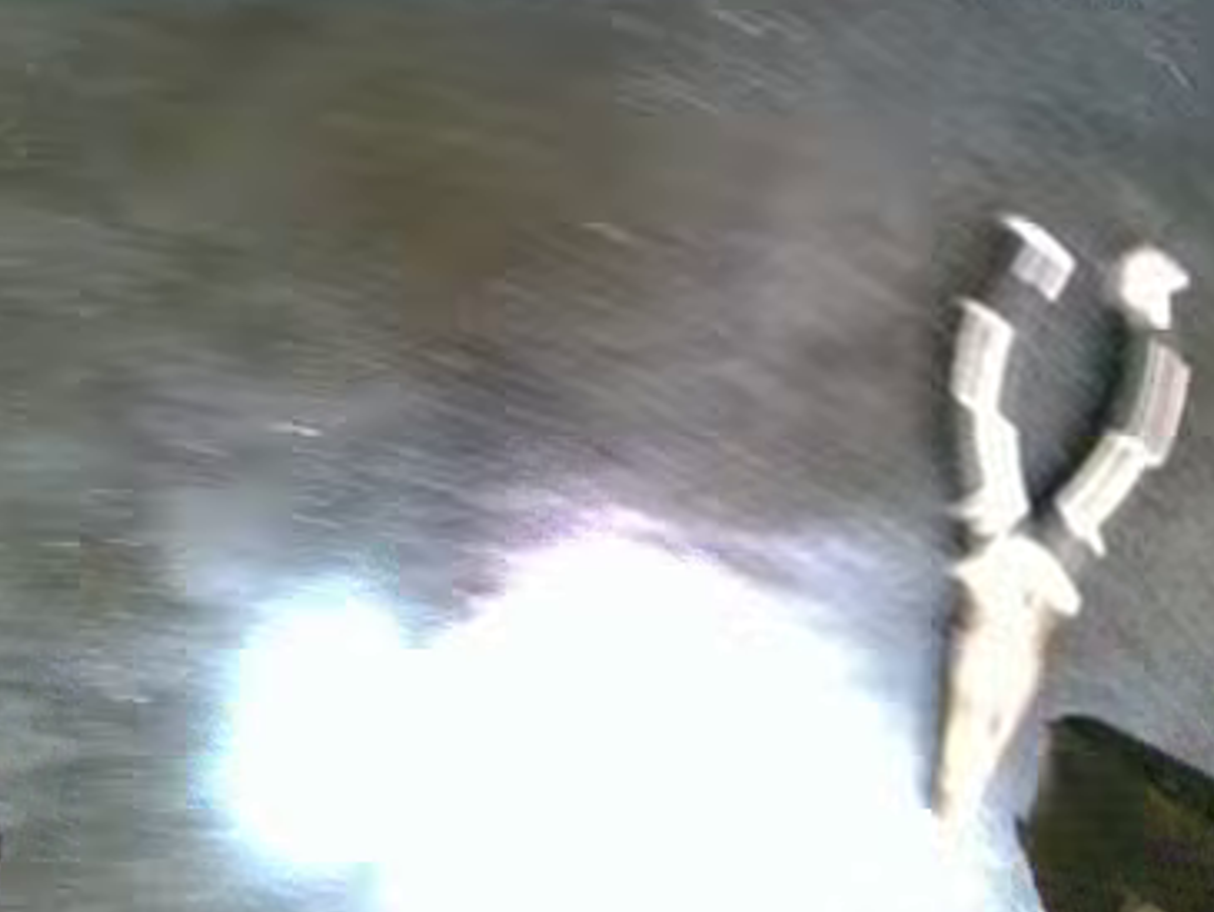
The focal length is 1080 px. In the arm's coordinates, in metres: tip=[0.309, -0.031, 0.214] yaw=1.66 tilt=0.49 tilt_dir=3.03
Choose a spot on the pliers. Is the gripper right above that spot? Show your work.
Pliers: pixel (1032, 547)
Going straight down, the gripper lands at: (453, 536)
Offset right in the image ≈ 0.163 m
Offset up in the image ≈ 0.000 m
Image right, in the arm's axes = (cos(yaw), sin(yaw)) = (cos(1.66), sin(1.66)) = (-0.089, 0.996)
Image up, in the arm's axes = (-sin(yaw), cos(yaw)) = (-0.996, -0.089)
Move = offset right × image right + offset up × image up = 0.163 × (-0.089, 0.996) + 0.000 × (-0.996, -0.089) = (-0.015, 0.162) m
New position = tip + move = (0.309, -0.031) + (-0.015, 0.162) = (0.294, 0.131) m
Length of the move = √((-0.015)² + 0.162²) = 0.163 m
Lined up (within 0.02 m)? 0.163 ≥ 0.02, so no
